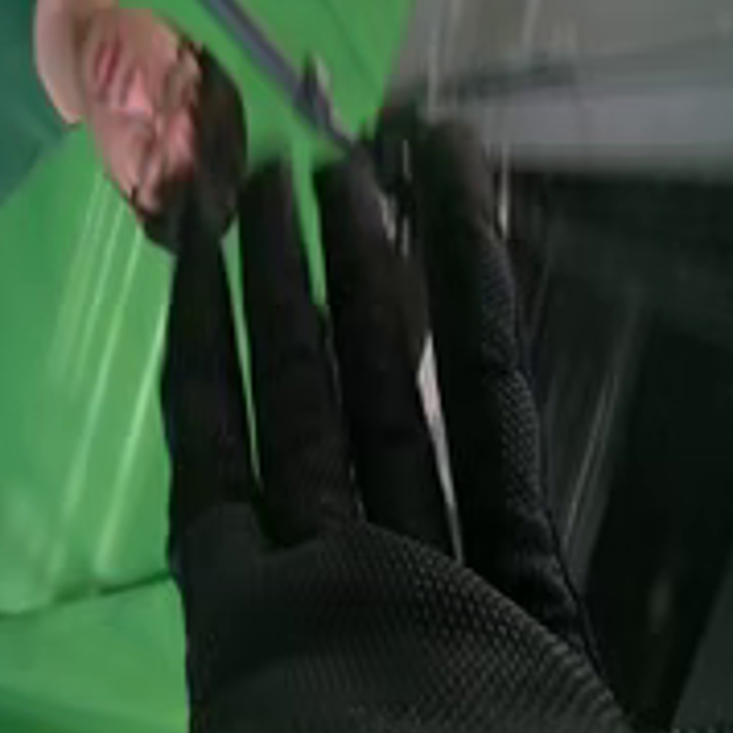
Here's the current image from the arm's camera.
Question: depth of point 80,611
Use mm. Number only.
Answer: 1015

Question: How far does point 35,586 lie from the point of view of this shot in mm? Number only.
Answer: 923

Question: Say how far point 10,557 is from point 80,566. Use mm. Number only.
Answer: 124

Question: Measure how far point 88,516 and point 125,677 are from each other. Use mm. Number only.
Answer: 263

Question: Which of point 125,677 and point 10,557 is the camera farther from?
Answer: point 125,677

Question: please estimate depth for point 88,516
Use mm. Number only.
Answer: 964

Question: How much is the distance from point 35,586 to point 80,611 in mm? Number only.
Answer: 113

